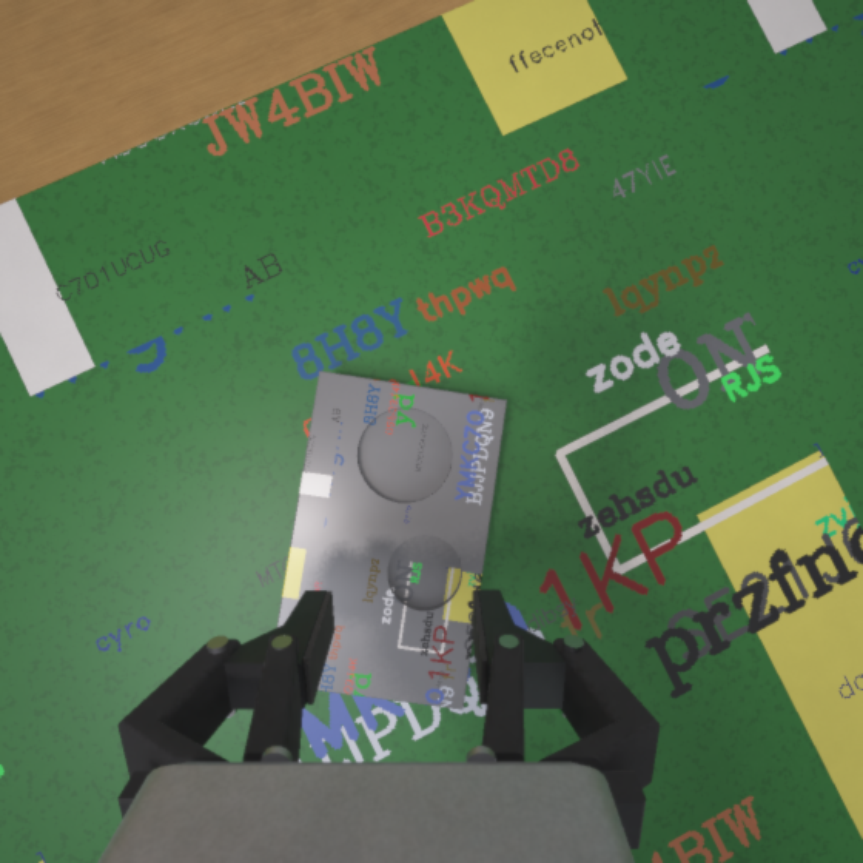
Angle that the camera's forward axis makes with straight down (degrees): 4
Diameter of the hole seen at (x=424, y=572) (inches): 1
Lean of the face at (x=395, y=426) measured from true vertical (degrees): 90
